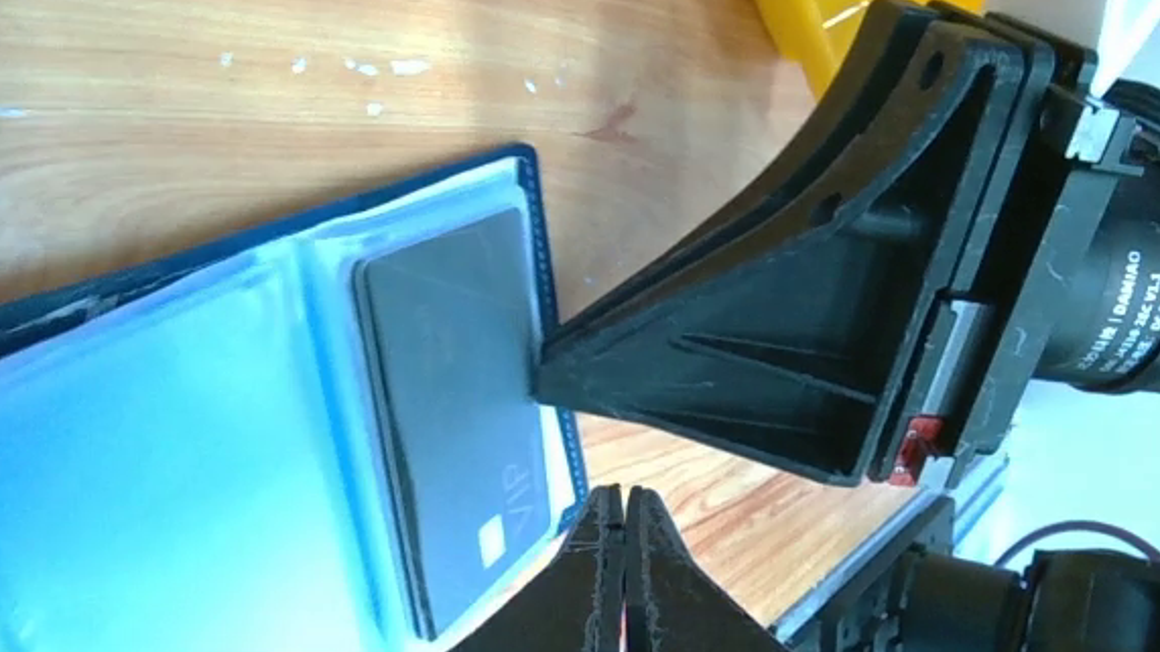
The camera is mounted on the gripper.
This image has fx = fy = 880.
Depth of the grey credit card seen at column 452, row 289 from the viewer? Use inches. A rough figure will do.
7
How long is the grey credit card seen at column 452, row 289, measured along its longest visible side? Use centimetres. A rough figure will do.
8
